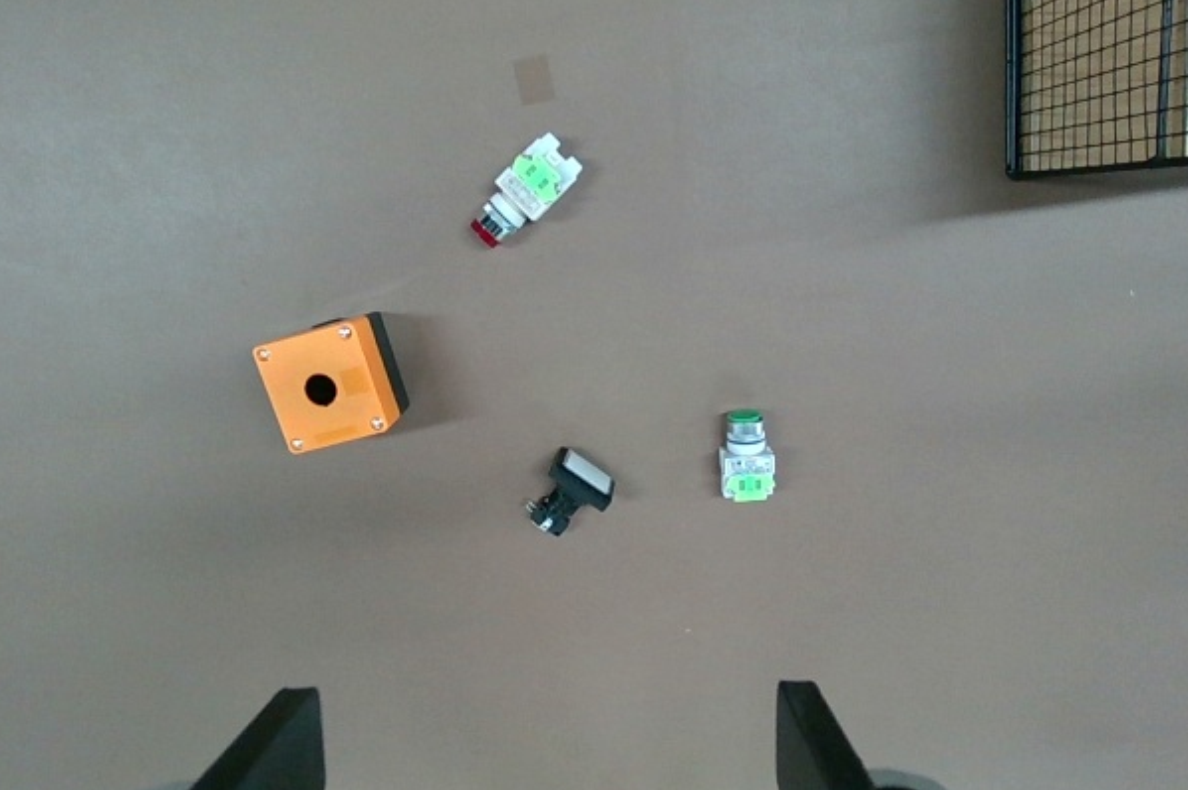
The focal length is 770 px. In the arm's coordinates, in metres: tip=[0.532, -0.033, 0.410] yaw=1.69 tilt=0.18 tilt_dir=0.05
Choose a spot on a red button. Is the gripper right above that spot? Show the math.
Red button: pixel (523, 189)
Spot straight below the gripper: (596, 344)
Error right in the image ≈ -0.046 m
Error up in the image ≈ 0.111 m
Image right, in the arm's axes = (cos(yaw), sin(yaw)) = (cos(1.69), sin(1.69)) = (-0.119, 0.993)
Image up, in the arm's axes = (-sin(yaw), cos(yaw)) = (-0.993, -0.119)
Move = error right × image right + error up × image up = -0.046 × (-0.119, 0.993) + 0.111 × (-0.993, -0.119) = (-0.105, -0.059) m
New position = tip + move = (0.532, -0.033) + (-0.105, -0.059) = (0.427, -0.092) m
Distance to move = √((-0.105)² + (-0.059)²) = 0.120 m
Lined up (within 0.02 m)? 0.120 ≥ 0.02, so no
